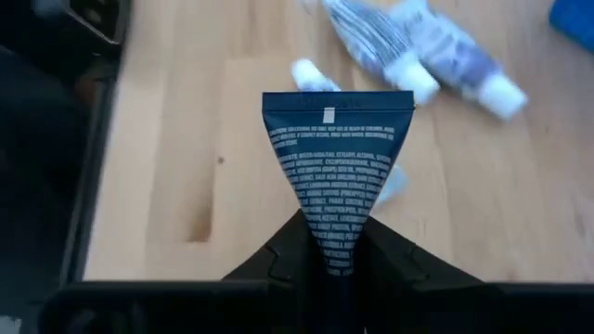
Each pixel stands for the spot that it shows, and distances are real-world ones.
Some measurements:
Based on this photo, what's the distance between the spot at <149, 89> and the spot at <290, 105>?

~0.201 m

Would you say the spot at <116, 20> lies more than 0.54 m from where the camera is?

no

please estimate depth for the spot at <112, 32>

~0.231 m

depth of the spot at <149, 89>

~0.242 m

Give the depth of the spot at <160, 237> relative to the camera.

~0.206 m

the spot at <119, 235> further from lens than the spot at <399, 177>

yes

